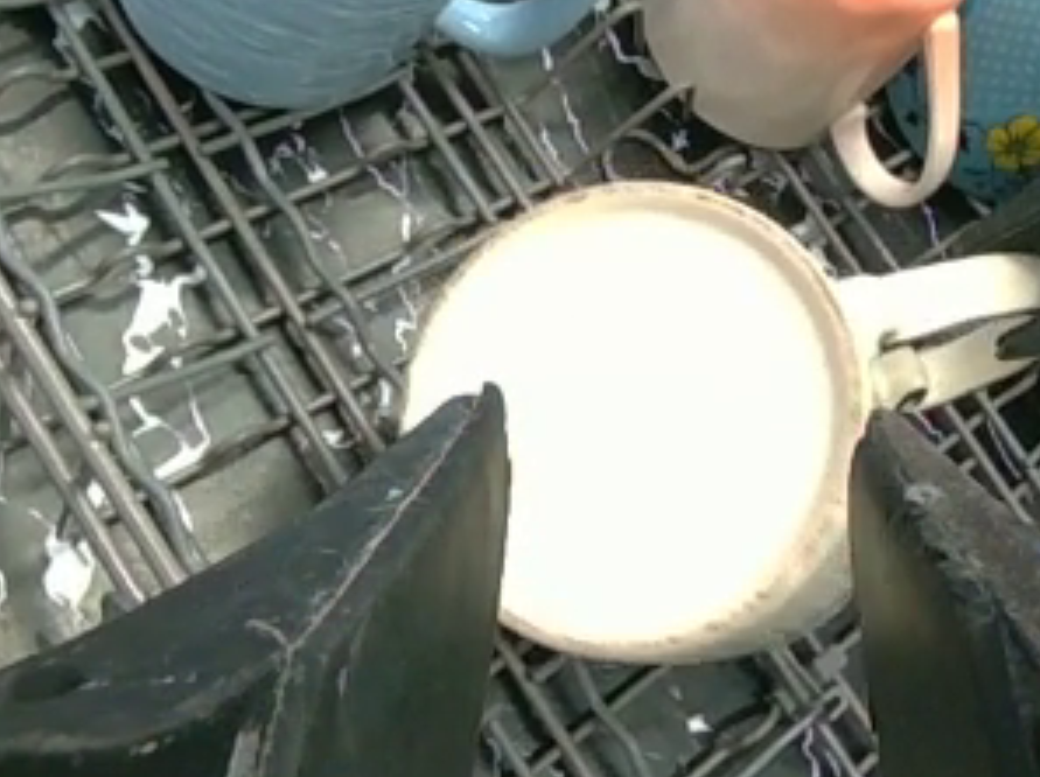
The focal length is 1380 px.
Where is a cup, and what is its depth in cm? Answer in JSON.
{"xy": [695, 379], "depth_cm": 28.5}
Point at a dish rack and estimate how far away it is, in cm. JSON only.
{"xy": [173, 281], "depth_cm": 37.8}
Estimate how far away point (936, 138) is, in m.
0.453
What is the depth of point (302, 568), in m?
0.094
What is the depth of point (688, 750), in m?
0.394
